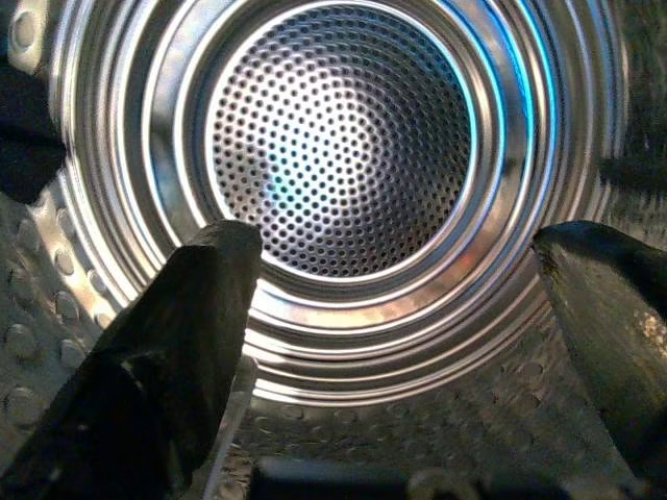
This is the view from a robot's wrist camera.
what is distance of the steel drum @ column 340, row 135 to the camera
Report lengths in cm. 49.1 centimetres.
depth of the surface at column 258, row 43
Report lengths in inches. 18.0 inches.
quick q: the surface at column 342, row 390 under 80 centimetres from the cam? Yes.
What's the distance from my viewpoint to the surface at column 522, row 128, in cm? 48.2 centimetres.
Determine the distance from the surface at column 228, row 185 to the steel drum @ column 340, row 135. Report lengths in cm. 14.2 centimetres.
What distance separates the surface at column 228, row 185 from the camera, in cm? 48.6 centimetres.
